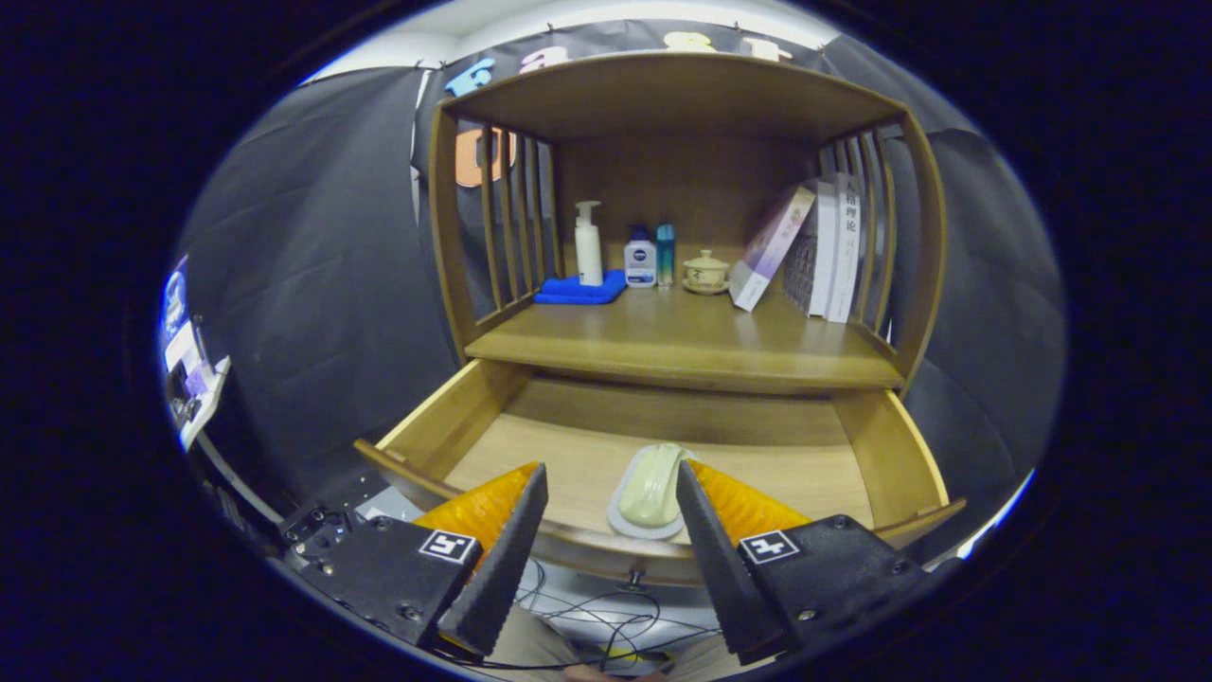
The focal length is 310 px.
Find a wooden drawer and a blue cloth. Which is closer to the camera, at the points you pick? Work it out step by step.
Wooden drawer: at (827, 451), depth ≈ 29.6 cm
Blue cloth: at (565, 292), depth ≈ 51.0 cm
Depths: 29.6 < 51.0
Closer: wooden drawer
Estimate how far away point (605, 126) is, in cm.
39.8
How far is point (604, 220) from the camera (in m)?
0.57
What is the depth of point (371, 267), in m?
0.76
